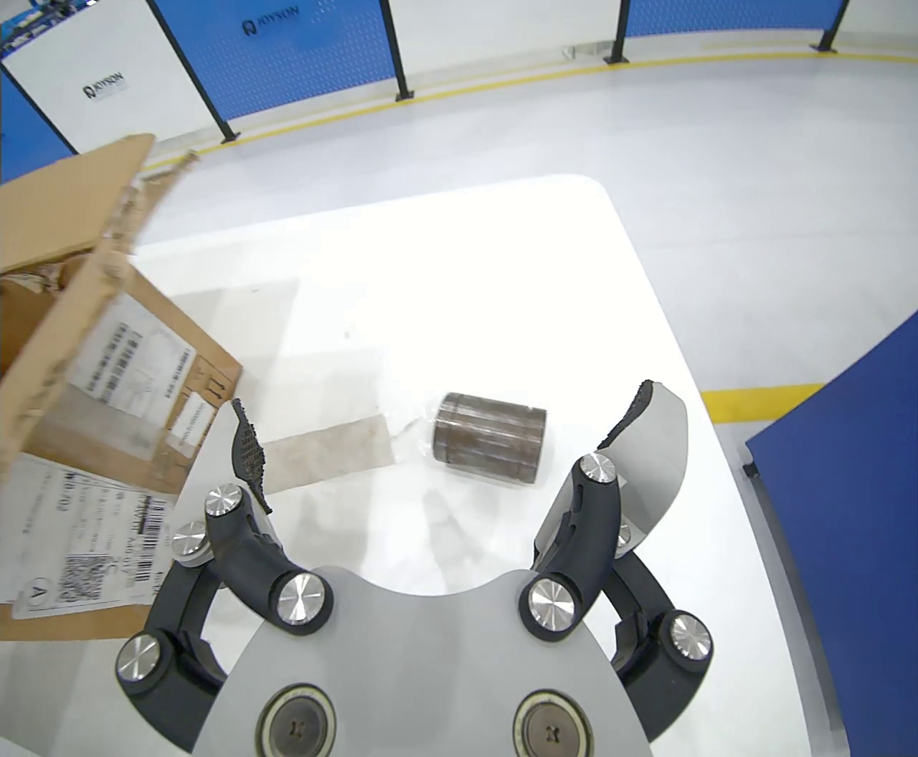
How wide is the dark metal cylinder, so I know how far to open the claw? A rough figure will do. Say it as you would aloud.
seven centimetres
